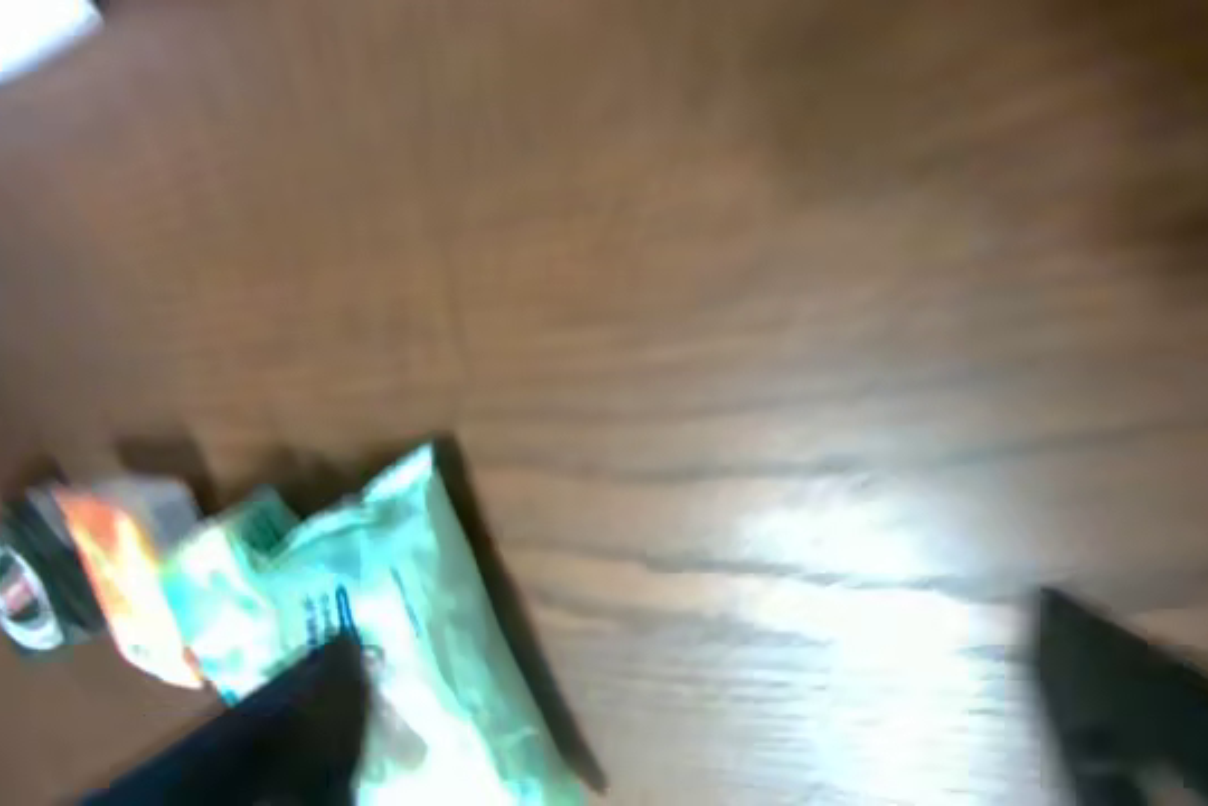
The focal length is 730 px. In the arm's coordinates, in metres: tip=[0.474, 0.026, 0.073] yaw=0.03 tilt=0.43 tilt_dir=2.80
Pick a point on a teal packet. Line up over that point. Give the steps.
Teal packet: at (276, 580)
Going straight down, the gripper lands at: (818, 462)
Offset right in the image ≈ -0.148 m
Offset up in the image ≈ -0.049 m
Image right, in the arm's axes = (cos(yaw), sin(yaw)) = (cos(0.03), sin(0.03)) = (1.000, 0.030)
Image up, in the arm's axes = (-sin(yaw), cos(yaw)) = (-0.030, 1.000)
Move = offset right * image right + offset up * image up = -0.148 * (1.000, 0.030) + (-0.049) * (-0.030, 1.000) = (-0.147, -0.053) m
Goal = tip + move = (0.474, 0.026) + (-0.147, -0.053) = (0.327, -0.027) m
Length of the move = sqrt((-0.147)^2 + (-0.053)^2) = 0.156 m
Lined up already (within 0.02 m)? 0.156 >= 0.02, so no
